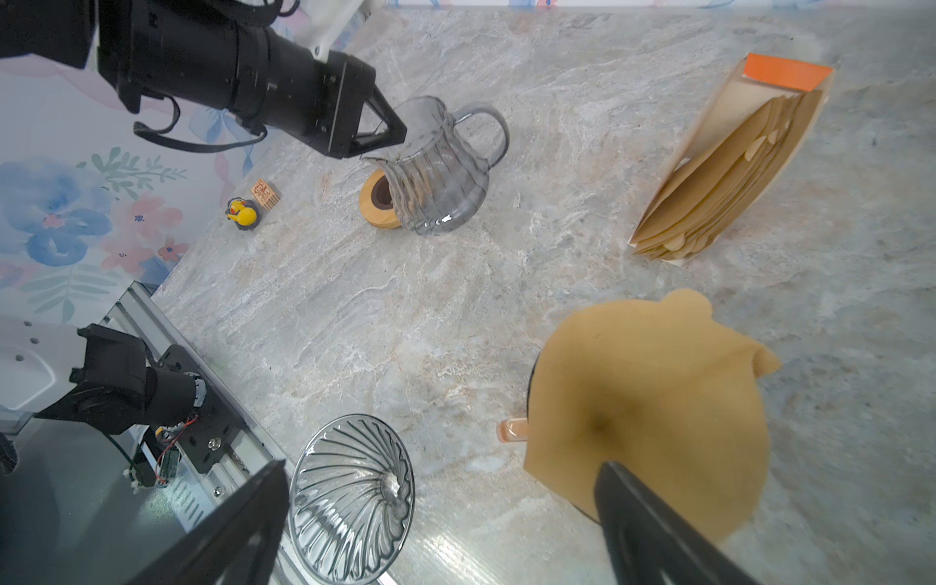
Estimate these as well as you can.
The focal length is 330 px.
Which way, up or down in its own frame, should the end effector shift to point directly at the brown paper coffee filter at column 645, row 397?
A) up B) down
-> B) down
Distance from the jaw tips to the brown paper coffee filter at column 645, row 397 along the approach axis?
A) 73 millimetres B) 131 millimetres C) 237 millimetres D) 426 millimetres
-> A) 73 millimetres
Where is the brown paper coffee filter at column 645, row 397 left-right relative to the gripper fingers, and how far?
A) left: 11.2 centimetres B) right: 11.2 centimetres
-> B) right: 11.2 centimetres
